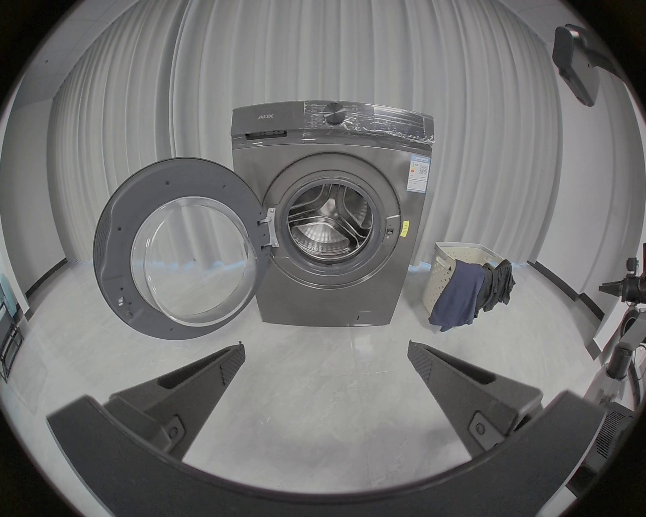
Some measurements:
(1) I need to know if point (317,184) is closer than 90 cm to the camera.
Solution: yes
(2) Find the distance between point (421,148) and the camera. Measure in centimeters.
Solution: 41.5 cm
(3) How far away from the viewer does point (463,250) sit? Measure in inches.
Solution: 32.2 in
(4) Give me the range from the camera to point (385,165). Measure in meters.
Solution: 0.447 m
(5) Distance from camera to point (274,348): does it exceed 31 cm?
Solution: yes
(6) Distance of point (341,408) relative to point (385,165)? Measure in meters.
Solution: 0.762 m
